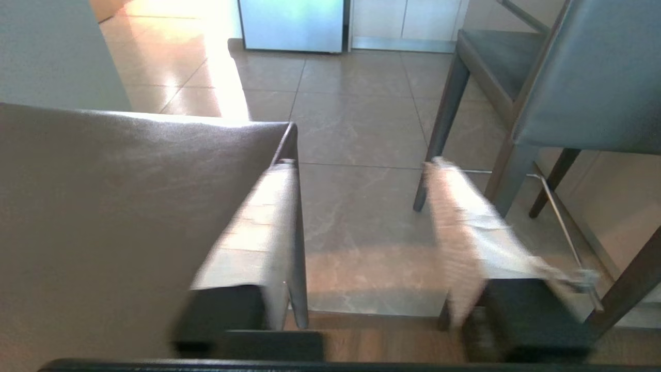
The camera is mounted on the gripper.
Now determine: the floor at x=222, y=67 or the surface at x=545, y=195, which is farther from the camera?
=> the floor at x=222, y=67
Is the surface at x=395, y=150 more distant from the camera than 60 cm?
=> yes
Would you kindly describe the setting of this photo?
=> It appears to be an indoor room with a tiled floor, chairs and pale cabinets in the background.
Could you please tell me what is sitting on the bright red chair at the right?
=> The chair at the right is actually grey rather than bright red, and nothing is visible on its seat.
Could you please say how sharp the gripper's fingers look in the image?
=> They look blurry and out of focus.
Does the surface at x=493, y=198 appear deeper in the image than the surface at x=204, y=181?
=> yes
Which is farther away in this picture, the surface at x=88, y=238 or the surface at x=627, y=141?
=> the surface at x=627, y=141
